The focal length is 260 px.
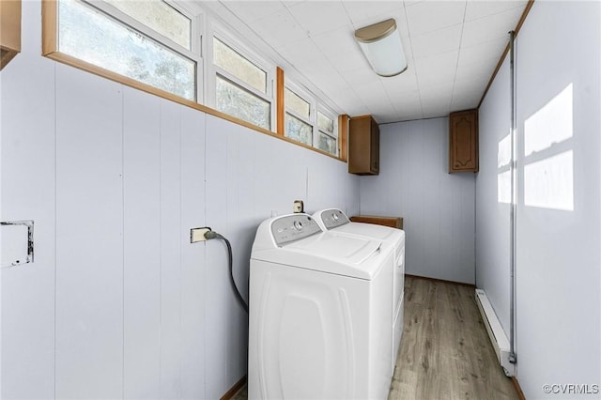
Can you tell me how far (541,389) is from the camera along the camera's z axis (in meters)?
1.41

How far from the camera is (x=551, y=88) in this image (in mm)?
1284

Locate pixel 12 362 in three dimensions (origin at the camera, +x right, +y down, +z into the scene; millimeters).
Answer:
(-942, 533, 854)

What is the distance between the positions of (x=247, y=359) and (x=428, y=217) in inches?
130

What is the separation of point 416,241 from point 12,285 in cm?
429

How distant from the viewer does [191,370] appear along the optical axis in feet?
4.76

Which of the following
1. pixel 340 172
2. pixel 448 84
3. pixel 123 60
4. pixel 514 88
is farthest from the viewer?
pixel 340 172

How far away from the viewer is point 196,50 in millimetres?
1566

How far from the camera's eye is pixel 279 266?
4.85 feet

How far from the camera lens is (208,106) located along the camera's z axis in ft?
5.19

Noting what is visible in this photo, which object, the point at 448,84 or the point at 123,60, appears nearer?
the point at 123,60

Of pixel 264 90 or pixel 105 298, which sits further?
pixel 264 90

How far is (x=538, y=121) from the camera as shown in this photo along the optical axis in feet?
4.69

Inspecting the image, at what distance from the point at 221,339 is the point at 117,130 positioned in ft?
4.33

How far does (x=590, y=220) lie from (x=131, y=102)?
1.93 m

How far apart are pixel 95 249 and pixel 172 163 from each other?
0.51 m

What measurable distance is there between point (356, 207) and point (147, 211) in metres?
3.49

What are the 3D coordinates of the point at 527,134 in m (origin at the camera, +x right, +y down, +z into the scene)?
(1.39, -0.40, 1.60)

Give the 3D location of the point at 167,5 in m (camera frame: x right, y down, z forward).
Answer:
(-0.74, -1.08, 1.45)

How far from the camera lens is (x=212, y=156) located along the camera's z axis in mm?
1562

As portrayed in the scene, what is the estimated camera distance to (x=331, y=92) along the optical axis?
9.61ft

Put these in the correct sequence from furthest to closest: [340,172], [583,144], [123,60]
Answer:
[340,172]
[123,60]
[583,144]

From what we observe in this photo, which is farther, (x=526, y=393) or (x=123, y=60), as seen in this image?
(x=526, y=393)
